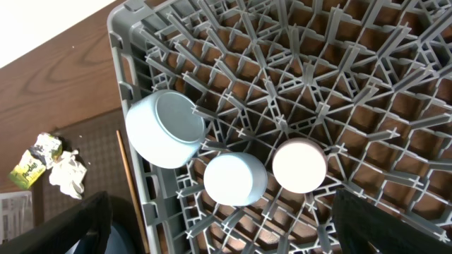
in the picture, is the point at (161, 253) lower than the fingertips Yes
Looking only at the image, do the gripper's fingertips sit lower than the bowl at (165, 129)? Yes
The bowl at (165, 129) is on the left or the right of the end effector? Left
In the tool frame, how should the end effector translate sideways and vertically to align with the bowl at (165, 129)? Left by 7.3 centimeters; down by 5.1 centimeters
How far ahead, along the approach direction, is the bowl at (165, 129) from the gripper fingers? Approx. 18.4 centimeters
